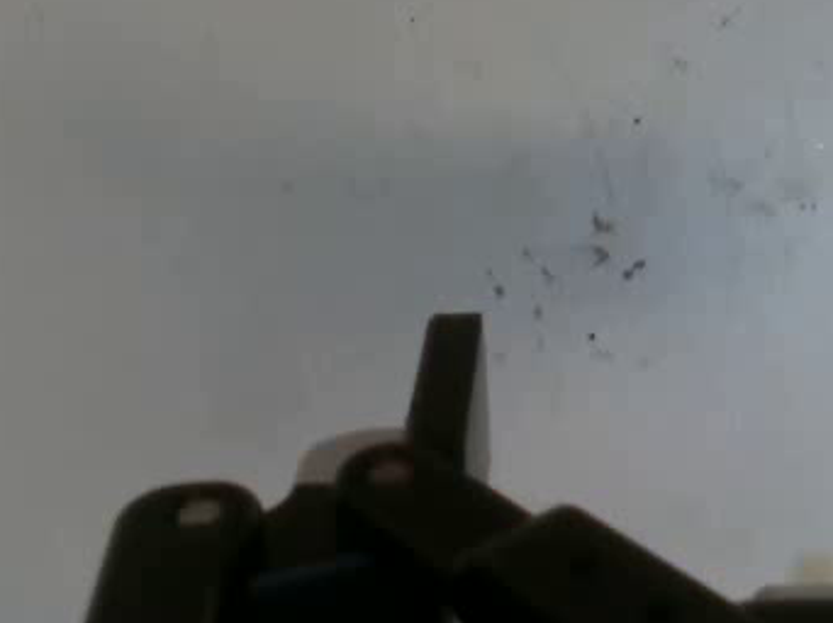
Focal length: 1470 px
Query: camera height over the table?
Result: It's 12.4 inches up.
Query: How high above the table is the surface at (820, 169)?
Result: It's 0.0 inches up.
